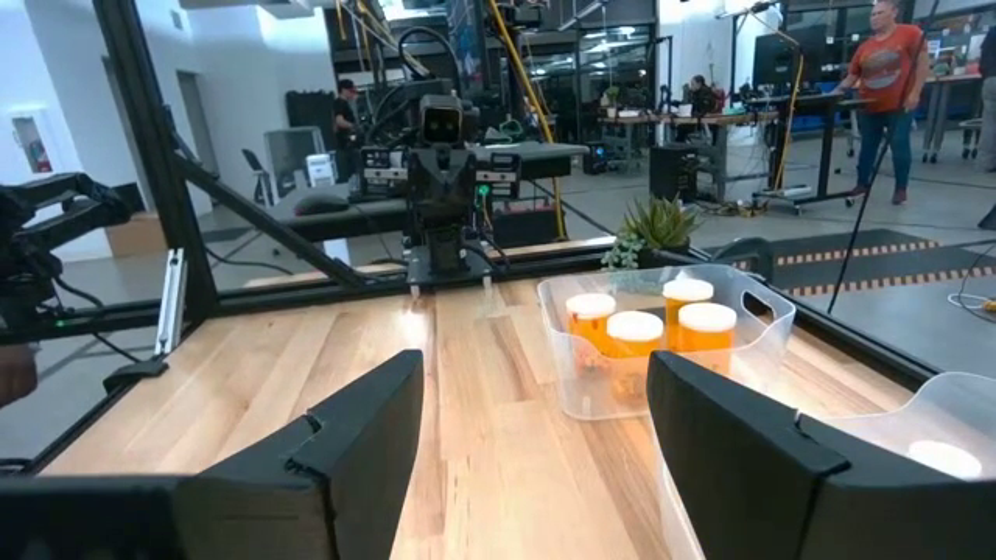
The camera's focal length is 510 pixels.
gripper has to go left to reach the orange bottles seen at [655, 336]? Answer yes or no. No
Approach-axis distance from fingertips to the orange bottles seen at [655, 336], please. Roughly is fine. 0.26 metres
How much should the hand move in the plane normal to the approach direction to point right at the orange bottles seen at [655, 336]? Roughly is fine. 0.11 metres to the right, 0.12 metres down
